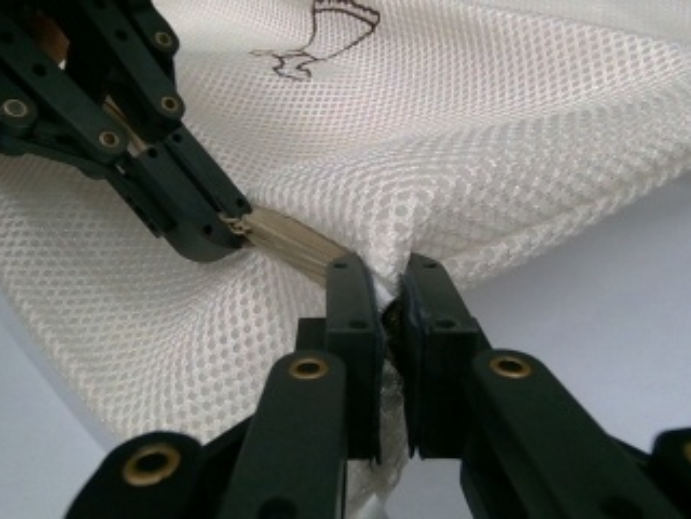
| the point at (627, 150) compared to the point at (681, 102), nearer | The point at (627, 150) |
| camera range to the point at (258, 132) | 236 millimeters |
| the point at (109, 124) depth | 147 millimeters |
| measured distance the point at (258, 132) to the point at (193, 245) | 107 millimeters |
| depth to the point at (605, 111) | 169 millimeters |
| the point at (193, 245) depth | 147 millimeters |
| measured depth of the point at (11, 375) | 166 millimeters |
